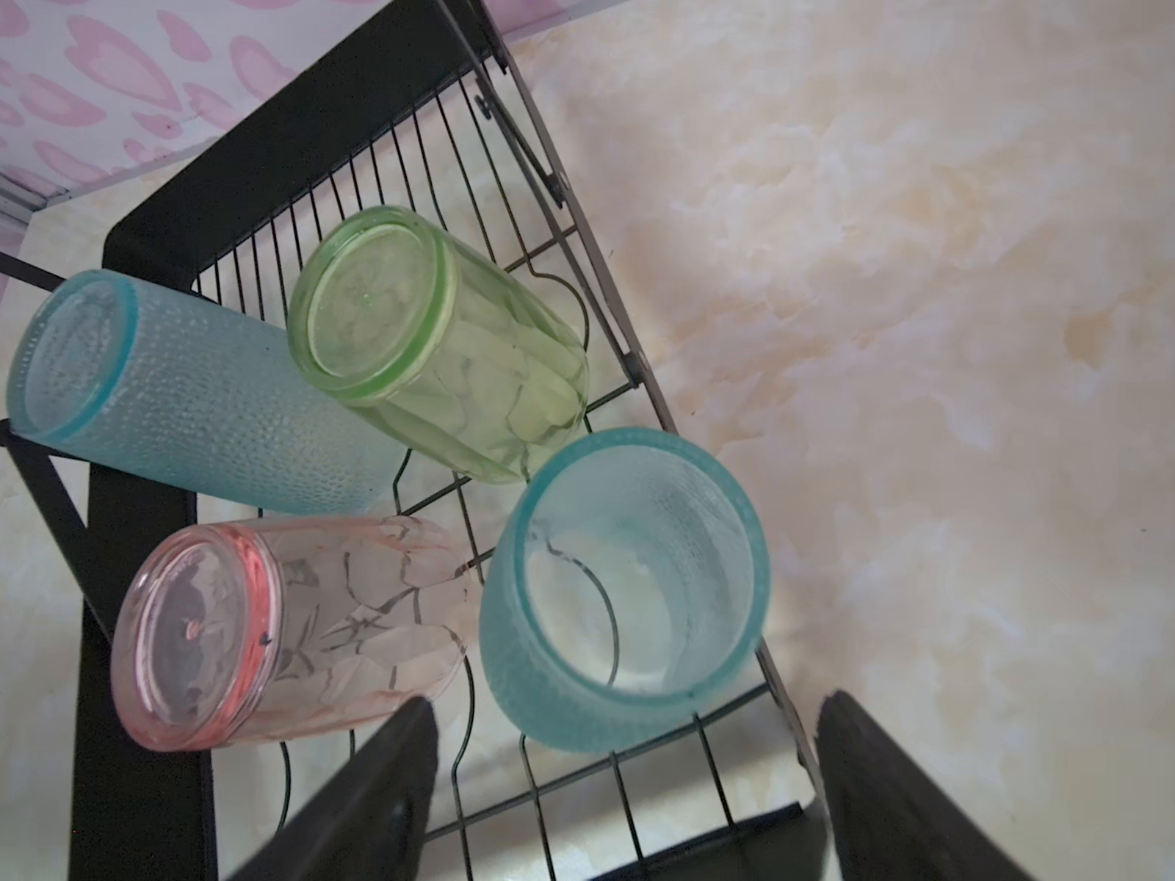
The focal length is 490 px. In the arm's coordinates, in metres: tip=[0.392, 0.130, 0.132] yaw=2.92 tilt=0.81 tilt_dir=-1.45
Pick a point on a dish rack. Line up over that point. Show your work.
Dish rack: at (397, 126)
Going straight down, the gripper lands at: (720, 658)
Error right in the image ~ -0.195 m
Error up in the image ~ 0.303 m
Image right, in the arm's axes = (cos(yaw), sin(yaw)) = (cos(2.92), sin(2.92)) = (-0.976, 0.220)
Image up, in the arm's axes = (-sin(yaw), cos(yaw)) = (-0.220, -0.976)
Move = error right * image right + error up * image up = -0.195 * (-0.976, 0.220) + 0.303 * (-0.220, -0.976) = (0.124, -0.339) m
New position = tip + move = (0.392, 0.130) + (0.124, -0.339) = (0.516, -0.209) m
Length of the move = sqrt(0.124**2 + (-0.339)**2) = 0.361 m
Lined up before moving (within 0.02 m)? 0.361 >= 0.02, so no
